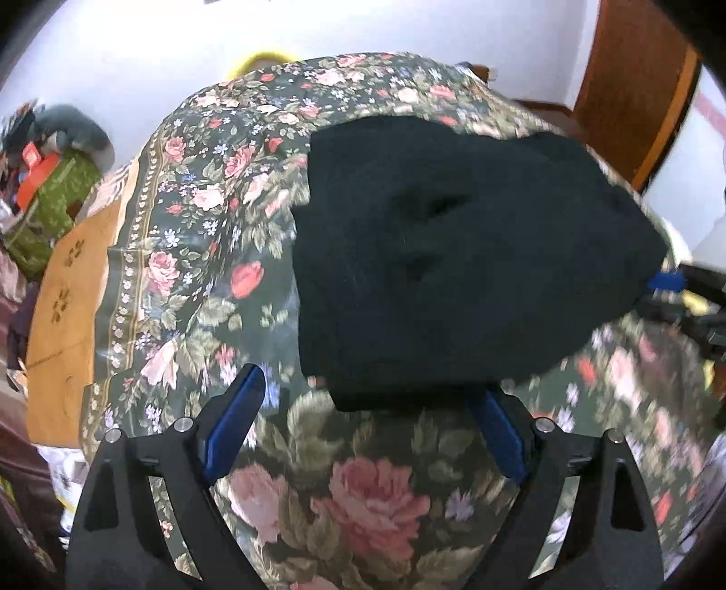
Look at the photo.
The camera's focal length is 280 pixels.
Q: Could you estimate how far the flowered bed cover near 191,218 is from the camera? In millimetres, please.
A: Somewhere near 319 millimetres.
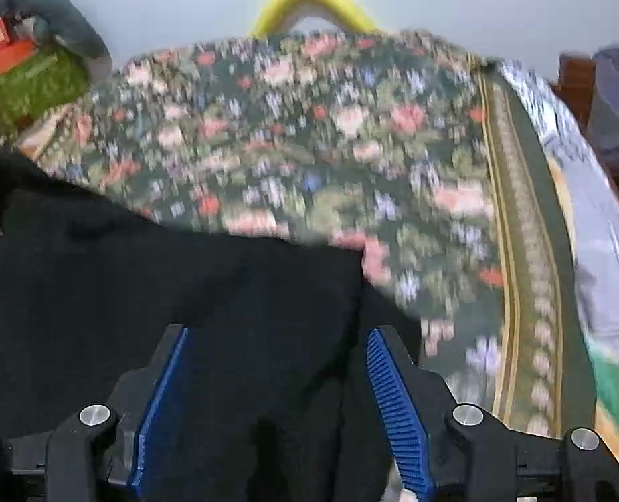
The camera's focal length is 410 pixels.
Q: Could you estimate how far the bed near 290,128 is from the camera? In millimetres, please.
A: Somewhere near 502 millimetres.
